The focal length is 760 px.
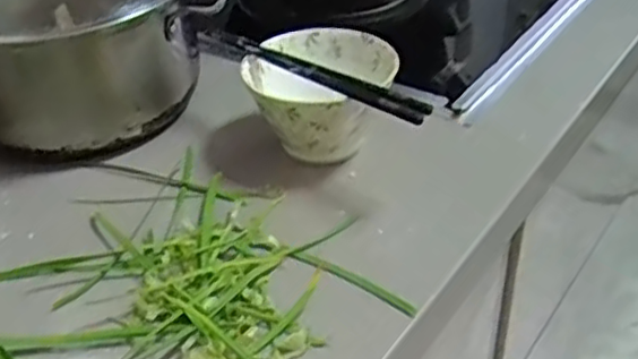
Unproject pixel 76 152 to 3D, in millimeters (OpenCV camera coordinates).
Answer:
(-207, -23, 633)

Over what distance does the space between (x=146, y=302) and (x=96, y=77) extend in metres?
0.221

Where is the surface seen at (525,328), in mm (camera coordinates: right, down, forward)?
(432, 313, 1621)

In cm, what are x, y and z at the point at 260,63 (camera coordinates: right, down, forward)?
(-4.8, -9.6, 62.5)

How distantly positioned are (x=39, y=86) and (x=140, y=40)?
0.313 ft

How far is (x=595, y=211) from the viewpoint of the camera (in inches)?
63.98

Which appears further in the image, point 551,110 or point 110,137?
point 551,110

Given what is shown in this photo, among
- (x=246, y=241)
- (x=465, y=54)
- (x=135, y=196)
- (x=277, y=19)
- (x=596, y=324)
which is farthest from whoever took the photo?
(x=465, y=54)

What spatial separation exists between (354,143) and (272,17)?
0.363 metres

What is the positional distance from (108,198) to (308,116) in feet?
0.592

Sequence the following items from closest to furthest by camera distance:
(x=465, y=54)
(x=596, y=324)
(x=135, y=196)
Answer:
1. (x=135, y=196)
2. (x=596, y=324)
3. (x=465, y=54)

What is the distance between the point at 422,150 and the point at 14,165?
38.3 cm

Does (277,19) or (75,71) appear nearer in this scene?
(75,71)

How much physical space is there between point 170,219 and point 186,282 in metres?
0.080

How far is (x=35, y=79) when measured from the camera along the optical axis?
61.0 cm

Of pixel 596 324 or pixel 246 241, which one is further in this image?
pixel 596 324

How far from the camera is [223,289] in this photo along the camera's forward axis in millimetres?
506

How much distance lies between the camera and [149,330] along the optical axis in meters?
0.483

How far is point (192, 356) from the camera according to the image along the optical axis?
0.461 m

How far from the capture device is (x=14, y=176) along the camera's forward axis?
646 millimetres

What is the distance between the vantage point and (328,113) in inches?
22.43

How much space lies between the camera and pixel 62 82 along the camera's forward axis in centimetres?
61.8

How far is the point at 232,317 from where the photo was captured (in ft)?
1.601
